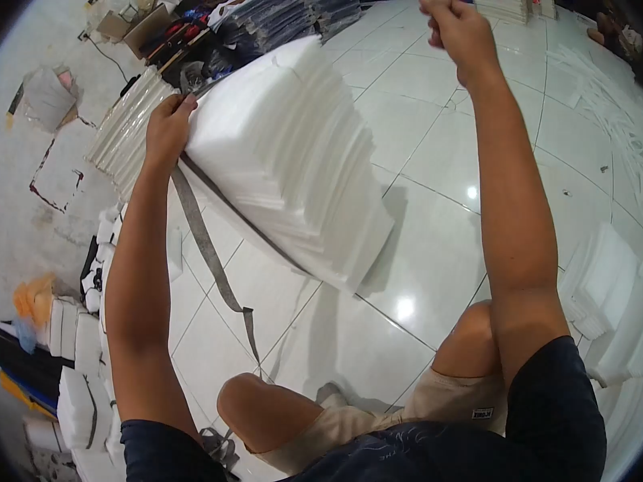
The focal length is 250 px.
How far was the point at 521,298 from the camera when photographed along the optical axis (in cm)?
18.3

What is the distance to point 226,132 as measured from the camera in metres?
0.235

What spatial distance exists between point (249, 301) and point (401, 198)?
62.6 cm

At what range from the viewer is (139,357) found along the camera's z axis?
192mm

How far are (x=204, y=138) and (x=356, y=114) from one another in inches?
11.67

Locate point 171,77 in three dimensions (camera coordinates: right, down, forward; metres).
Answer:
(-1.235, -1.342, 1.404)

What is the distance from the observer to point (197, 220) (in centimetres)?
41.4

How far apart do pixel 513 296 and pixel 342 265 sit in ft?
1.193

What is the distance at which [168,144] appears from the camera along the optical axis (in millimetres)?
253

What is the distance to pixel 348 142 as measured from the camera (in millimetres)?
406

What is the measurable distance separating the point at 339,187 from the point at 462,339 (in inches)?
11.72

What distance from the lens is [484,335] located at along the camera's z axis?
0.749 ft

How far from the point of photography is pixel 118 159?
1.051m

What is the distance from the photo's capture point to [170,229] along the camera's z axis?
1.181 metres

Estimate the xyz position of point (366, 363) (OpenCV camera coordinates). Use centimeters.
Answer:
(12.4, 33.8, 61.2)

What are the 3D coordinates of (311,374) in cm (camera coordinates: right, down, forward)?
(-3.3, 40.2, 67.0)

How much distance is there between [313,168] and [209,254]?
27.6cm

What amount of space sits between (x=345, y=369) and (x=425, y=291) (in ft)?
1.030
